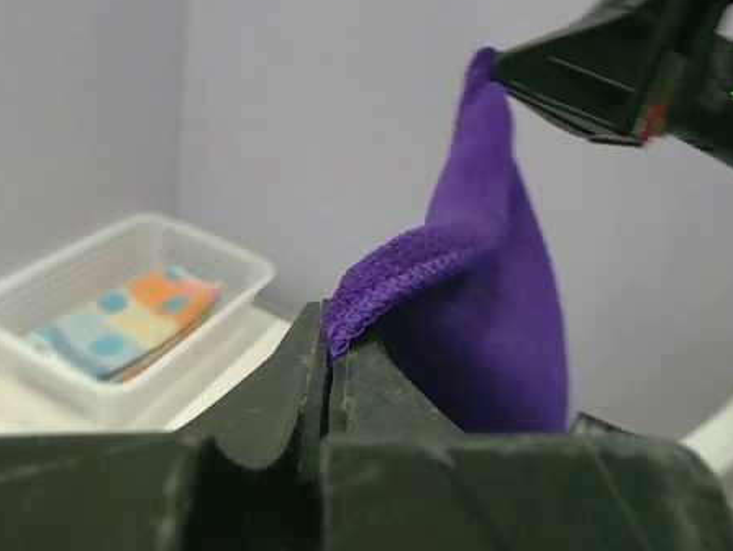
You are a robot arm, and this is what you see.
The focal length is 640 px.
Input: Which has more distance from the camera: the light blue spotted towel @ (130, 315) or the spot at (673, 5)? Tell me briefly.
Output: That would be the light blue spotted towel @ (130, 315).
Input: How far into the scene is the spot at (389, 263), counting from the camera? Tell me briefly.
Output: Estimated at 13.7cm.
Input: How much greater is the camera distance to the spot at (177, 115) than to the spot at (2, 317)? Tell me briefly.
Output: Looks like 19.6cm.
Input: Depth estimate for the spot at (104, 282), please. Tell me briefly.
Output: Around 97.4cm.
